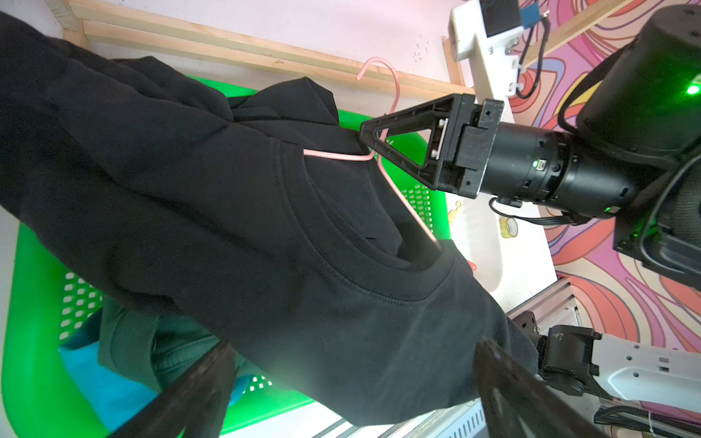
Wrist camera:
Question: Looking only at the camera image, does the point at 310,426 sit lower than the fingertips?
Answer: yes

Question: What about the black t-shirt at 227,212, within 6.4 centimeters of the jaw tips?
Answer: no

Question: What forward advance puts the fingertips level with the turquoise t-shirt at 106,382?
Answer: 3.3 centimeters

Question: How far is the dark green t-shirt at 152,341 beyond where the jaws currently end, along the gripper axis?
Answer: 3.5 centimeters

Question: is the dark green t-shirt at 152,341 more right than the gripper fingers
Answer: no

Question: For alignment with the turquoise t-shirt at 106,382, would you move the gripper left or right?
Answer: left

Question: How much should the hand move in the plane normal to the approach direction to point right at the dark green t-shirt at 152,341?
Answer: left 11.9 centimeters, down 4.0 centimeters

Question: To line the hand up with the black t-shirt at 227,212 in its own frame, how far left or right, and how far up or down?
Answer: left 7.8 centimeters, up 2.1 centimeters

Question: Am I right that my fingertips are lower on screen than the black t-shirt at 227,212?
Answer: yes

